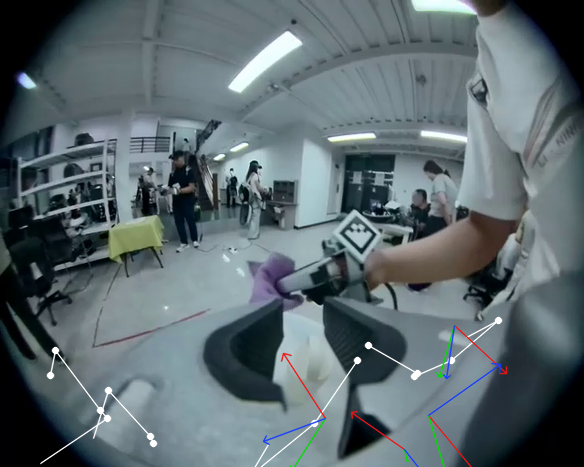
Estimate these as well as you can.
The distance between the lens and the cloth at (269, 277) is 22 cm.
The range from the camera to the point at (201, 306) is 106 cm.
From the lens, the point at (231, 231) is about 310 cm away.
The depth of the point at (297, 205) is 350 cm.
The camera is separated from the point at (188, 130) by 467 cm.
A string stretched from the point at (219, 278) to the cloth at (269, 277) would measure 166 cm.
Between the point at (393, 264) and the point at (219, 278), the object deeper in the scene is the point at (219, 278).
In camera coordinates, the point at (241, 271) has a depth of 170 cm.
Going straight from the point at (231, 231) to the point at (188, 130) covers 626 cm.
